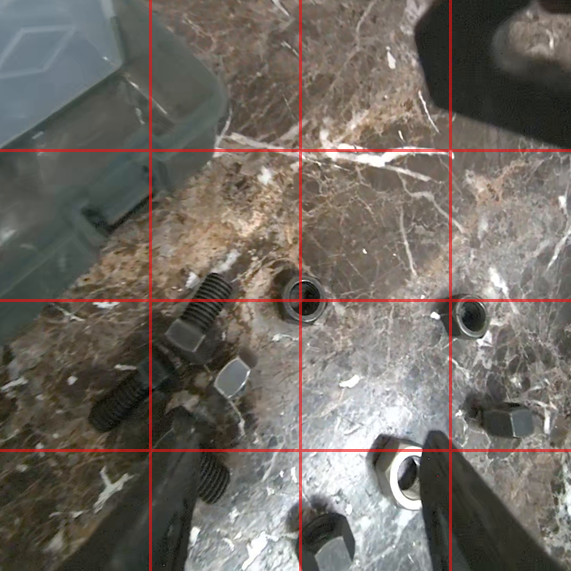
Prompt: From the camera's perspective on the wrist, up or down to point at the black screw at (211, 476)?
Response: down

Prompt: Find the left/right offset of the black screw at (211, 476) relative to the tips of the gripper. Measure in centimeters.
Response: 3.6 cm left

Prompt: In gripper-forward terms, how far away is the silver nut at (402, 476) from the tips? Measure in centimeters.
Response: 4.0 cm

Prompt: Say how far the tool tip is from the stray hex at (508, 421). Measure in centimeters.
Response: 12.0 cm

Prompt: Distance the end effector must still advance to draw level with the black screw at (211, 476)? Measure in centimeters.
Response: 2.3 cm

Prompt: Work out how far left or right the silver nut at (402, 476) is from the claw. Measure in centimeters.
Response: 4.3 cm right

